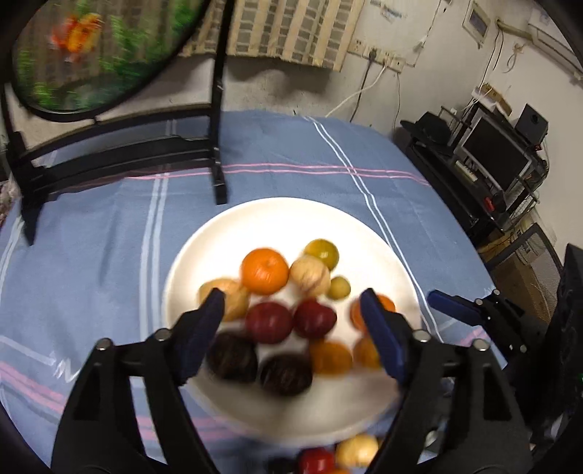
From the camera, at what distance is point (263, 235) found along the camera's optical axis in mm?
248

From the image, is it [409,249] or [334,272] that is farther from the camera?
[409,249]

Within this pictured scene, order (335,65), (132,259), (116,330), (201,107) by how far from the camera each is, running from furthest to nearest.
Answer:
(335,65), (201,107), (132,259), (116,330)

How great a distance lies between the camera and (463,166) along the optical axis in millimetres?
816

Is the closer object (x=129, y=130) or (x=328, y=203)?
(x=328, y=203)

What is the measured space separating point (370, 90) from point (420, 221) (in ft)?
2.891

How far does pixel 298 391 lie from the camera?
14.6 cm

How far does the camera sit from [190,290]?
182mm

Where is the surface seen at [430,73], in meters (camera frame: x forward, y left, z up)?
(0.822, -0.768, 0.870)

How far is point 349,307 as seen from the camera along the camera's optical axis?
22.5cm

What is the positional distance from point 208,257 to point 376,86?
43.69 inches

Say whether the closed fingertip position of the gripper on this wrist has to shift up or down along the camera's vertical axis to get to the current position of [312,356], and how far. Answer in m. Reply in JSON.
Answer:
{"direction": "down", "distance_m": 0.068}

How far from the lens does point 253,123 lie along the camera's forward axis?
0.410m

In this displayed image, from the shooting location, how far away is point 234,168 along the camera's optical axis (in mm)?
322

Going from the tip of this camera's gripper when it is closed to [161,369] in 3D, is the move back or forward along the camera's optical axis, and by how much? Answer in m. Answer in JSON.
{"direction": "back", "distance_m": 0.077}

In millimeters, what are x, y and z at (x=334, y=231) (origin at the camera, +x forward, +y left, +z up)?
(268, -53, 0)

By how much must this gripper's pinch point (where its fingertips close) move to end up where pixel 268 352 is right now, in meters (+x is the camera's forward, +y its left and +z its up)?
(0.048, 0.020, -0.073)

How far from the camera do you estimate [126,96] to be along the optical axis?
0.176m

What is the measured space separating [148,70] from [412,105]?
1.289 meters

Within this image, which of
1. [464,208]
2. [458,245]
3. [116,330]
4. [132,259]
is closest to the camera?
[116,330]

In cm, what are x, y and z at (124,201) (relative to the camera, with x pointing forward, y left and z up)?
(24.1, 22.8, 4.1)

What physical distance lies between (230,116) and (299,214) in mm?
301

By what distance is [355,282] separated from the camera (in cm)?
24.3

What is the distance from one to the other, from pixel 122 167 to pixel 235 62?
0.701 meters

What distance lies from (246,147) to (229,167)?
0.194 ft

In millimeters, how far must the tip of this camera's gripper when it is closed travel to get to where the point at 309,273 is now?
70
